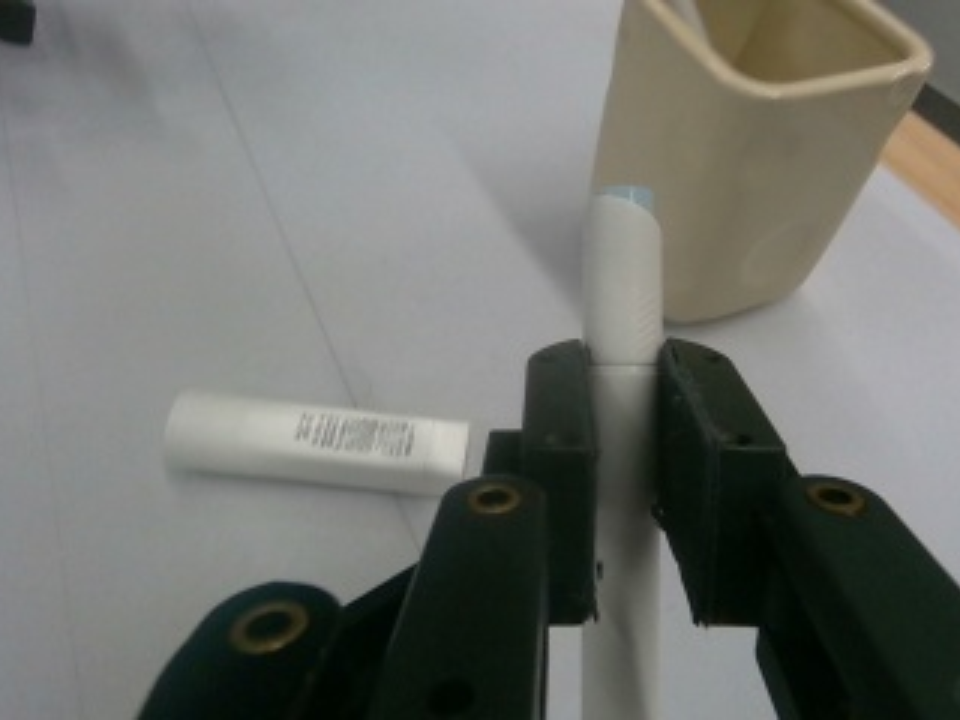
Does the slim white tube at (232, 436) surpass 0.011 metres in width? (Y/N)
Y.
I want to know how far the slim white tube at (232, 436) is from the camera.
192 millimetres.
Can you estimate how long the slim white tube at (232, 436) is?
88 millimetres.
